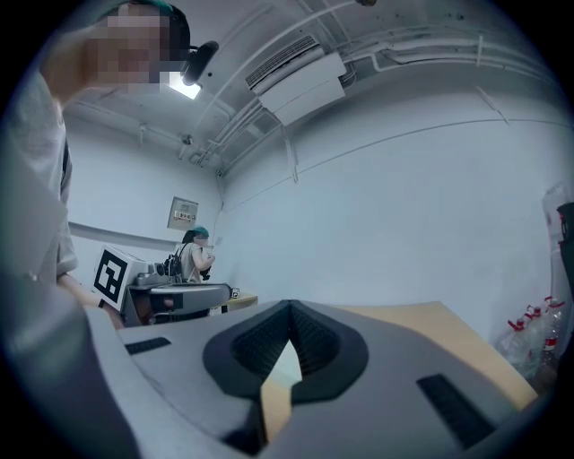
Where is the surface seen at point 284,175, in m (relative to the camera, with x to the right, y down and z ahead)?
(-0.062, -0.747, 1.700)

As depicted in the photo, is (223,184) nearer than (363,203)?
No

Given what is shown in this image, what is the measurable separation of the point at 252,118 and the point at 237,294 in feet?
8.091

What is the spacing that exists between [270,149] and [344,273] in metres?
2.117

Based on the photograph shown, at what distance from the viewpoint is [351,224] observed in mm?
1113

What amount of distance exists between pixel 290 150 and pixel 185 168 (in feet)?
6.912

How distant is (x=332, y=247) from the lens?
46.42 inches

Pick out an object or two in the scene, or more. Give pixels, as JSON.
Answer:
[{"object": "case", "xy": [284, 370]}]

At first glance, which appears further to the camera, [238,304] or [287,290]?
[238,304]

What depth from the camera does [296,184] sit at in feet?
5.104

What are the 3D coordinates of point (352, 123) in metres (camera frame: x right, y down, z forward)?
(0.730, -1.255, 1.227)

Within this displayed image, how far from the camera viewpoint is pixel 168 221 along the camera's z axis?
1.803 meters

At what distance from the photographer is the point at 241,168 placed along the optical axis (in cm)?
246.5

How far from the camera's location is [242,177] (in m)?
2.363

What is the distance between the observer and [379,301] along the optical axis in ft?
2.815

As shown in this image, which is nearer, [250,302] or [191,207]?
[250,302]

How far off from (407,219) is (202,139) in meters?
3.203

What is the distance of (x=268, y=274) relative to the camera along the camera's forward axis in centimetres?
157.5
